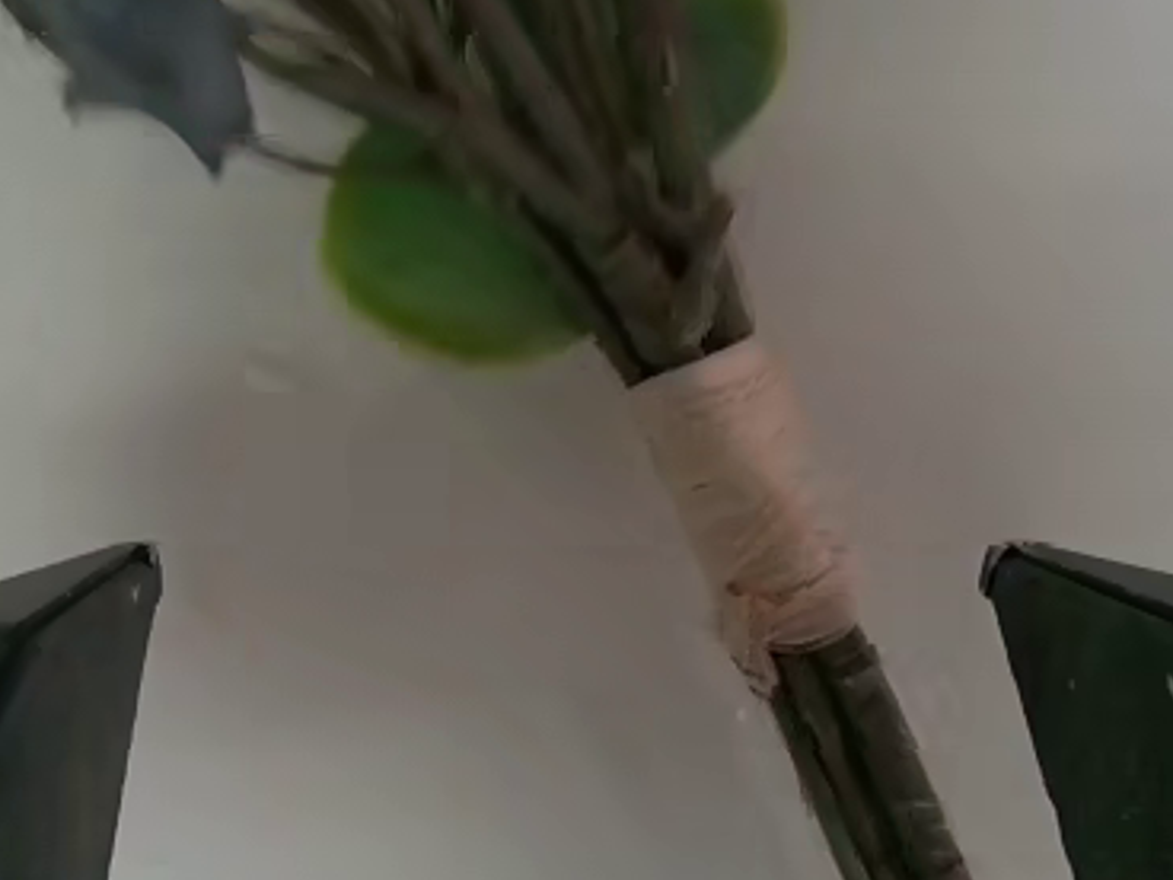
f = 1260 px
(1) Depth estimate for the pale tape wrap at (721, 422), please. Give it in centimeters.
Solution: 11.2 cm
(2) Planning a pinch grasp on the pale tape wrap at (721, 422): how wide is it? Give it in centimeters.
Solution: 1.2 cm
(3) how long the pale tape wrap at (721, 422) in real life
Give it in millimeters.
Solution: 28 mm
